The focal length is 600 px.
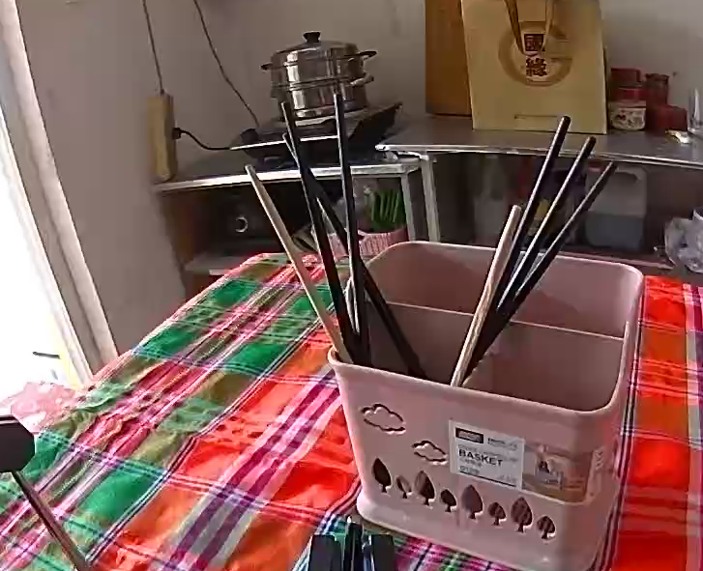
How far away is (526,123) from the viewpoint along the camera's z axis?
1300 mm

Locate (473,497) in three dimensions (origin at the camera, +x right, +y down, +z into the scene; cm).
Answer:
(6.4, 10.8, 29.0)

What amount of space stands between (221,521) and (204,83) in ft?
5.09

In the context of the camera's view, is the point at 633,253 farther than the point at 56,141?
Yes

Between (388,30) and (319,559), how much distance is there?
171.4 centimetres

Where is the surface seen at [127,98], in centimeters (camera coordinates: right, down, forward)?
(-57.0, -50.9, 142.4)

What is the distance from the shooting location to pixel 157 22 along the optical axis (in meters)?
1.47

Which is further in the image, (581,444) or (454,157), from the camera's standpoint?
(454,157)

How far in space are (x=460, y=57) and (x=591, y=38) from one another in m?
0.42

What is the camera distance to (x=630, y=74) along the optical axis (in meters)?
1.34

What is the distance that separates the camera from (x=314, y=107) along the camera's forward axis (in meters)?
1.45

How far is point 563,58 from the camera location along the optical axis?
1.20m

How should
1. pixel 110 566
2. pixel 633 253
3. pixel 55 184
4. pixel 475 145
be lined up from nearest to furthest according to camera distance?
pixel 110 566, pixel 475 145, pixel 55 184, pixel 633 253

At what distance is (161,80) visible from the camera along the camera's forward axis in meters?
1.51

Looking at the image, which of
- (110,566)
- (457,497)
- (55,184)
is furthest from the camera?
(55,184)

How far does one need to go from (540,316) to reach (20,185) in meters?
1.34

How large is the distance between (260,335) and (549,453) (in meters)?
0.38

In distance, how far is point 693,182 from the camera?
138.5 cm

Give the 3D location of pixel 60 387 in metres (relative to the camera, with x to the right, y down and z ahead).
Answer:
(-1.053, 0.334, 1.949)

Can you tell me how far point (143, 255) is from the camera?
154.3 centimetres

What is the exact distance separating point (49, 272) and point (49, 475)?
1107mm

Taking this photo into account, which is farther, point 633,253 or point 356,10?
point 356,10

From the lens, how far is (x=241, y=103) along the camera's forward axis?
71.07 inches
